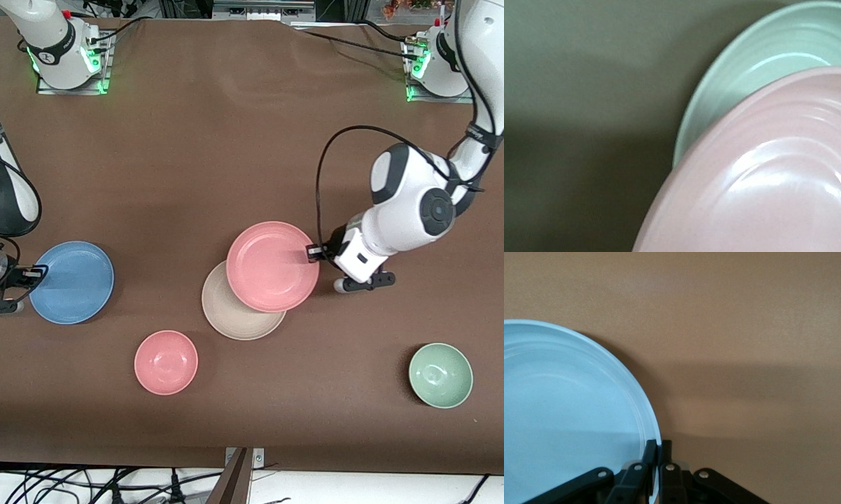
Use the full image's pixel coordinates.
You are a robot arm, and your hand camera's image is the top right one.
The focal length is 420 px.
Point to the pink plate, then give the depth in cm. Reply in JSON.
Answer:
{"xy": [796, 248], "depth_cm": 18.0}

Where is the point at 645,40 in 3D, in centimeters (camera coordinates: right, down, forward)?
(-1.5, -4.7, 23.8)

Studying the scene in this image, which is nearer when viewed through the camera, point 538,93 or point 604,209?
point 538,93

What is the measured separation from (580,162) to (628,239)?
0.195 ft

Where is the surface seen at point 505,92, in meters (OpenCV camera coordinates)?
(-0.085, -0.017, 0.208)

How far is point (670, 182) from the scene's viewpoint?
143mm

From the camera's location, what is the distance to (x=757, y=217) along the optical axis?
0.169 metres

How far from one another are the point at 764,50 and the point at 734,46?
0.086 feet

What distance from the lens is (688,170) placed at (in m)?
0.144

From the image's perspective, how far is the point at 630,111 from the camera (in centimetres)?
24.0

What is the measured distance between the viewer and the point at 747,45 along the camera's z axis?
246mm

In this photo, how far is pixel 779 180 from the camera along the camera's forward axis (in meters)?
0.170

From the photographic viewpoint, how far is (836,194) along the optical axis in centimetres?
18.4

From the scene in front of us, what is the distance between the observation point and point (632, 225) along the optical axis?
251mm

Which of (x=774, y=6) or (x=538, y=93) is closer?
(x=538, y=93)

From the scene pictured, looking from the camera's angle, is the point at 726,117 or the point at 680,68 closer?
the point at 726,117

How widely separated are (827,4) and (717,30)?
66 mm

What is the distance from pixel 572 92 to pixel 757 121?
109 millimetres
